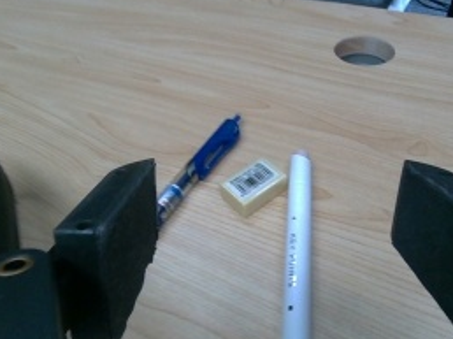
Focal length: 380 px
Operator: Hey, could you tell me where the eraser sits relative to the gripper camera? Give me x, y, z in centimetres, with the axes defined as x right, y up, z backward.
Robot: [0.9, -0.9, -21.0]
